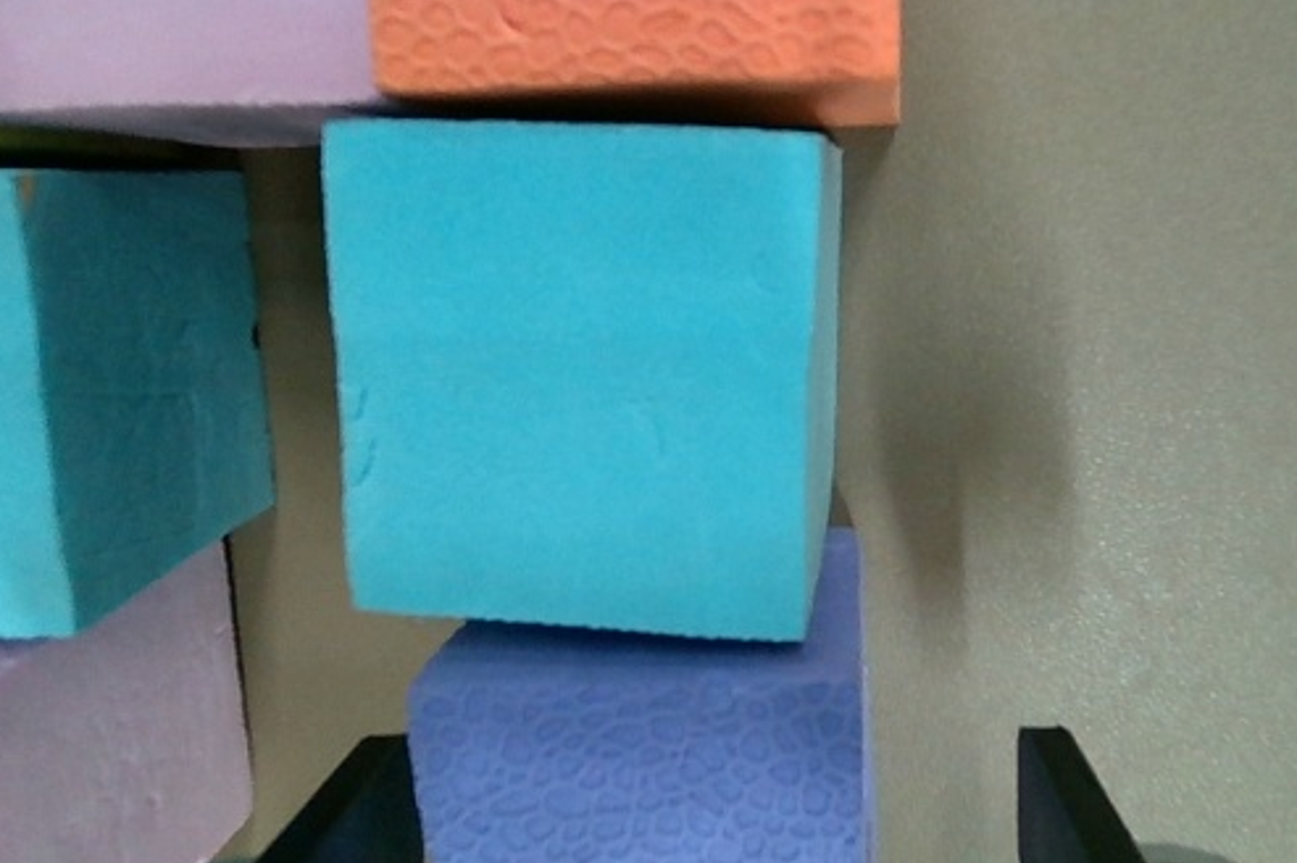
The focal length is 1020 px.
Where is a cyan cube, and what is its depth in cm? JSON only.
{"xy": [585, 317], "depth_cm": 11.7}
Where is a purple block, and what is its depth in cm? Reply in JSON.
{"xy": [643, 803], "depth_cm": 12.6}
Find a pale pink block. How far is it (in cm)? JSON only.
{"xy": [93, 751], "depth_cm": 15.6}
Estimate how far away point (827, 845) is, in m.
0.126
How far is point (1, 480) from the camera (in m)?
0.129
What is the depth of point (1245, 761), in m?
0.183
